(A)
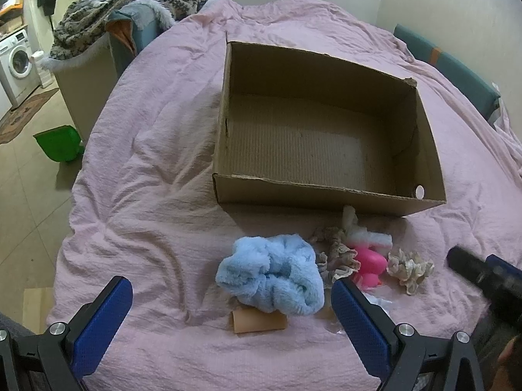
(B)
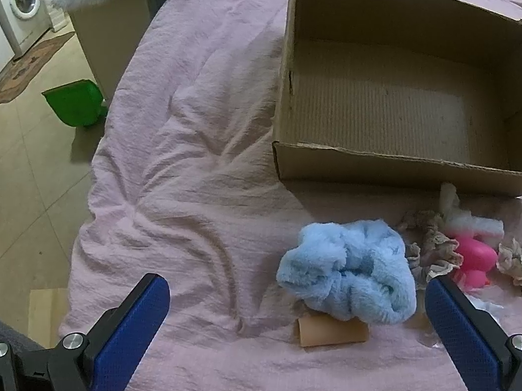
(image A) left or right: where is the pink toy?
right
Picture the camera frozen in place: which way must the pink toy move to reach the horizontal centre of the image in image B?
left
